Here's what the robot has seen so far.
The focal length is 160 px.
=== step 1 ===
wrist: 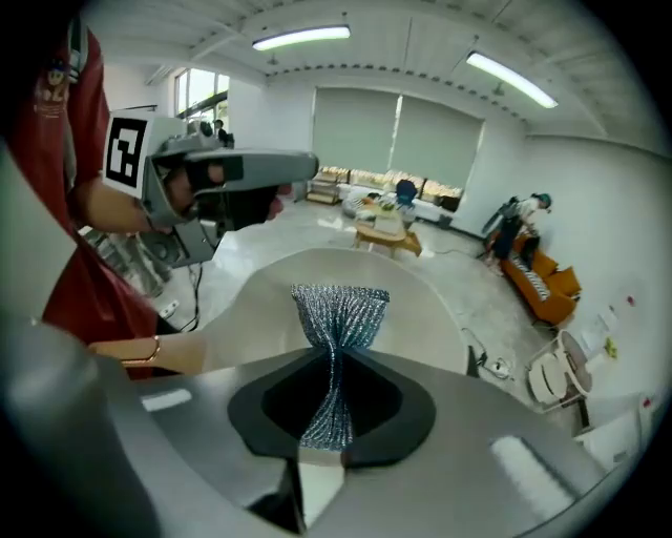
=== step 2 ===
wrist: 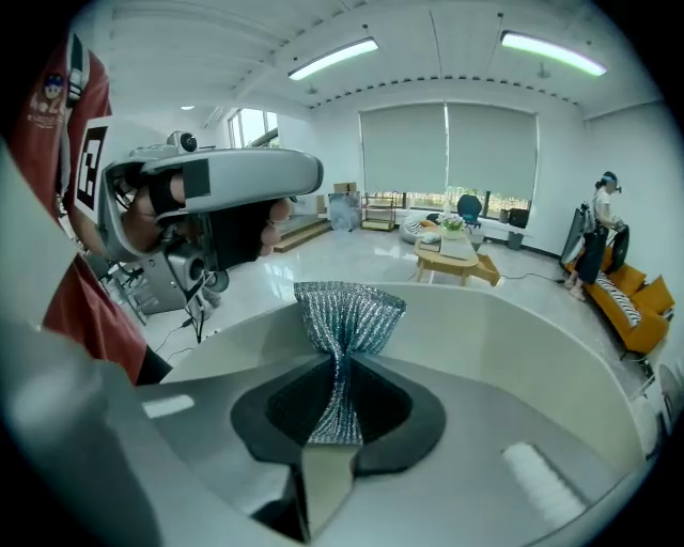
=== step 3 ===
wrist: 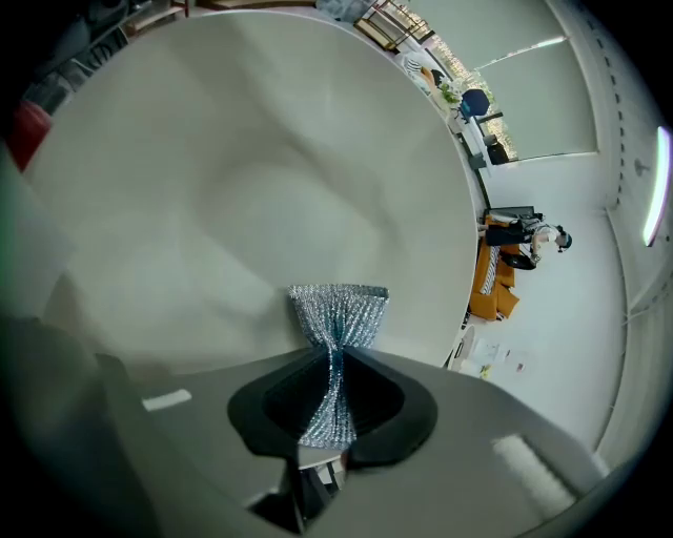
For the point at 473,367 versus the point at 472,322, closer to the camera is the point at 473,367.
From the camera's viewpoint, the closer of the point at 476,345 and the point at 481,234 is the point at 476,345.
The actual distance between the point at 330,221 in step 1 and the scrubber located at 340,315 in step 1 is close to 2.7 metres.
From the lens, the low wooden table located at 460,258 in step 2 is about 1.0 metres away.
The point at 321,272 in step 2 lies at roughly 2.0 metres from the camera.
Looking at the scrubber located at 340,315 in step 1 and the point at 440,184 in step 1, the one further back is the point at 440,184 in step 1.
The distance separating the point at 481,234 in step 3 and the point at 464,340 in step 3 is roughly 1.8 metres.
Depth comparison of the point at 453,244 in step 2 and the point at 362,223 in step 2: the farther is the point at 362,223 in step 2.
